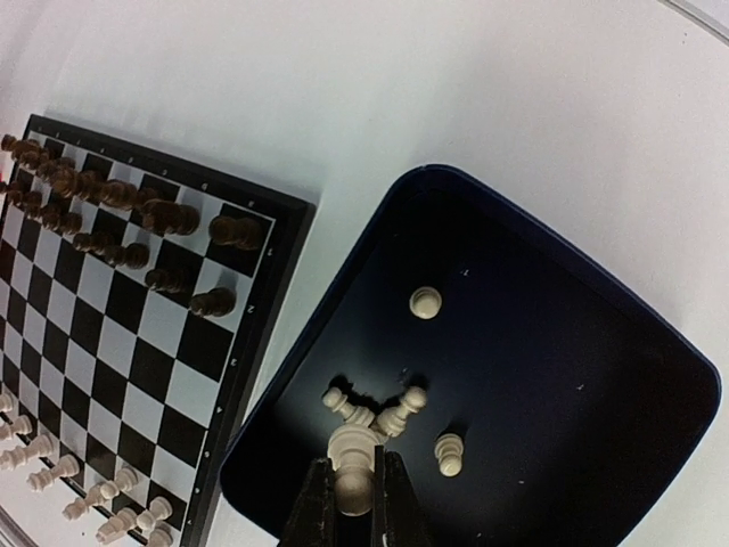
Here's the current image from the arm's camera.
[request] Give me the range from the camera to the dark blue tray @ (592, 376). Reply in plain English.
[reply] Estimated at 18.3 centimeters.
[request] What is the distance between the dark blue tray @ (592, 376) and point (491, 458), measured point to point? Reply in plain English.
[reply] Straight line: 7.2 centimeters.
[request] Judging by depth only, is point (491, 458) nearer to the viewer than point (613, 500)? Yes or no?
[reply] no
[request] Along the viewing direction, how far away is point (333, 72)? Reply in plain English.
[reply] Looks like 20.7 centimeters.
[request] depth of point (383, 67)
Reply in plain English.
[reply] That's 20.2 centimeters.
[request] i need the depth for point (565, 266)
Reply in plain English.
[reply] Somewhere near 18.4 centimeters.
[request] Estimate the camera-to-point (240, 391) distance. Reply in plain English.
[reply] Approximately 20.4 centimeters.
